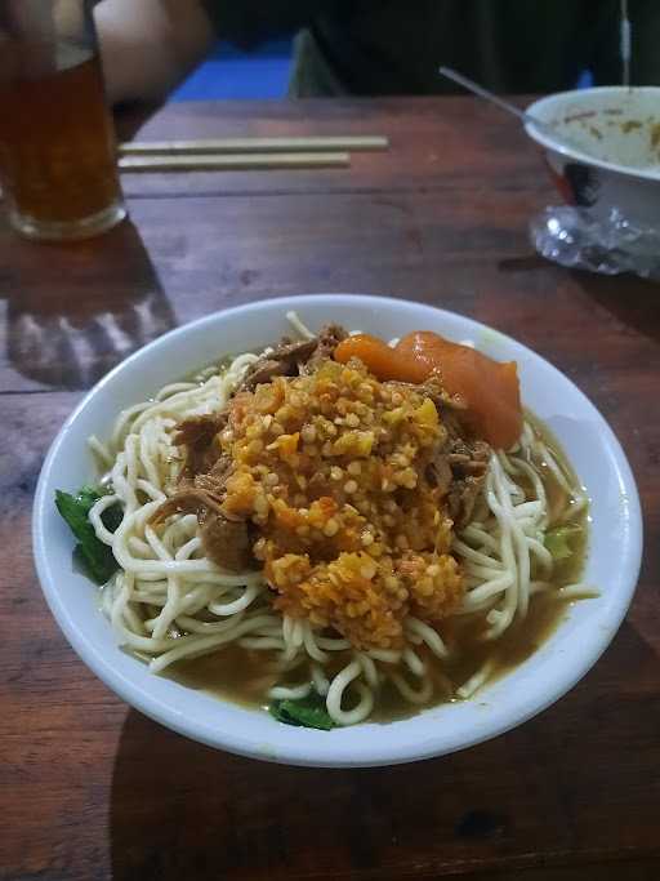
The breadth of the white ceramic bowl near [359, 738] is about 21.1 cm.
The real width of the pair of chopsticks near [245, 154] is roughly 1.8 cm.
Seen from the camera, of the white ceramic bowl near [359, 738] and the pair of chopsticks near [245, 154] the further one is the pair of chopsticks.
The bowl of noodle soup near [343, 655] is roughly 21.6 cm across.
